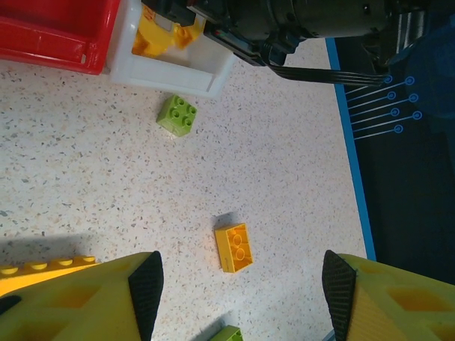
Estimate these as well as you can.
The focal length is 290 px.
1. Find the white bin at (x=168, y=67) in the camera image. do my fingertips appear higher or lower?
Lower.
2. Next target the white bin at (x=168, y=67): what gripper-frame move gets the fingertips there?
Left: 2.9 inches / up: 1.0 inches / forward: 8.7 inches.
